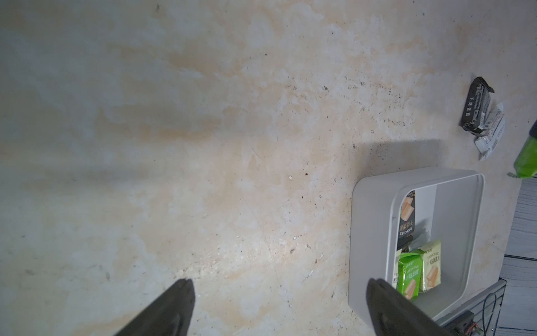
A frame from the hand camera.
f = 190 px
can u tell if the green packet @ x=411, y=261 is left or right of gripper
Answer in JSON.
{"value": "right"}
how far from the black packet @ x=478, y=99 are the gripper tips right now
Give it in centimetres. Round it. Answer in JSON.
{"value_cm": 42}
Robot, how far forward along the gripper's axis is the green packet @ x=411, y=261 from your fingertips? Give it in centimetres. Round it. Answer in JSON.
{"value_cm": 11}
